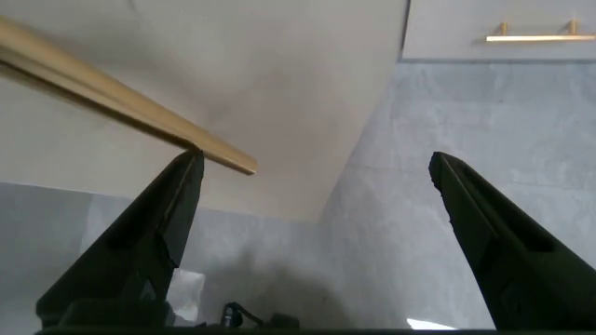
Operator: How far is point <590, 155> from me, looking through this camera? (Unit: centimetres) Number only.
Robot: 63.9
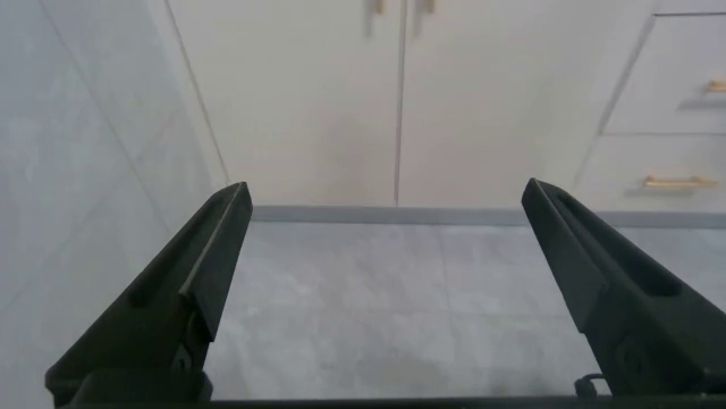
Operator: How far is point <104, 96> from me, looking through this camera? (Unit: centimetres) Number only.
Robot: 52.5
